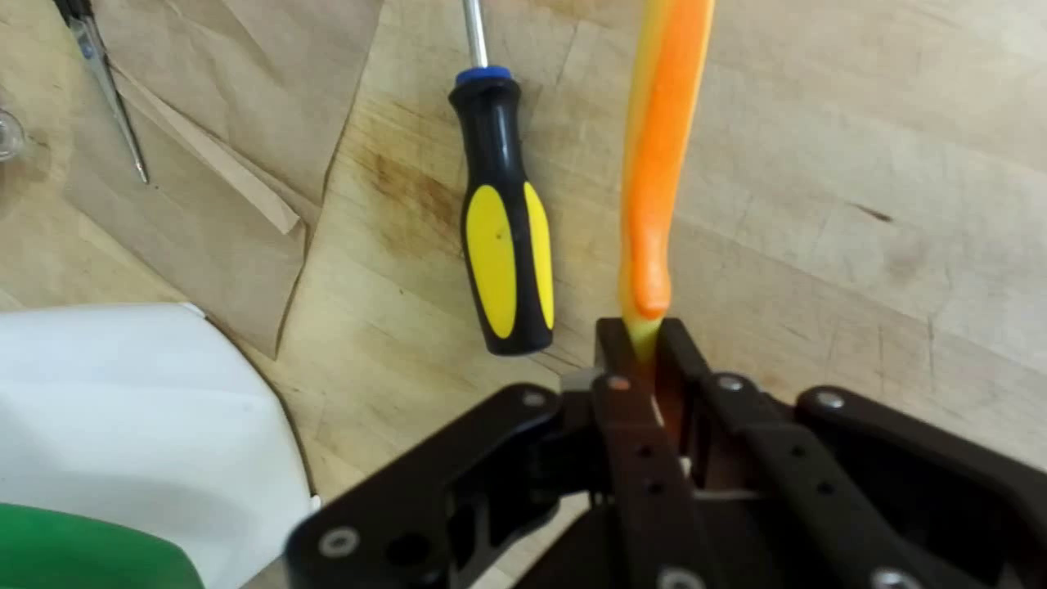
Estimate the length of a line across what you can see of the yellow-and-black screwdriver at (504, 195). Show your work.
True span: about 2.5 cm
Opposite edges: (463, 201), (536, 192)
Apparent span = sqrt((536 - 463)^2 + (201 - 192)^2) = 74 px
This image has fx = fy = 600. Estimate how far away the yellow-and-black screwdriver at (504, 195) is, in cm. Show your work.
Depth = focal length * true span / apparent span = 600 * 2.5 / 74 = 20.3 cm
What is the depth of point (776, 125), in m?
0.177
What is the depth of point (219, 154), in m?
0.274
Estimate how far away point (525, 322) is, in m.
0.203
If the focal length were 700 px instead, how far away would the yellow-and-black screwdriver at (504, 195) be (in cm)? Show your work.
Depth = focal length * true span / apparent span = 700 * 2.5 / 74 = 23.6 cm
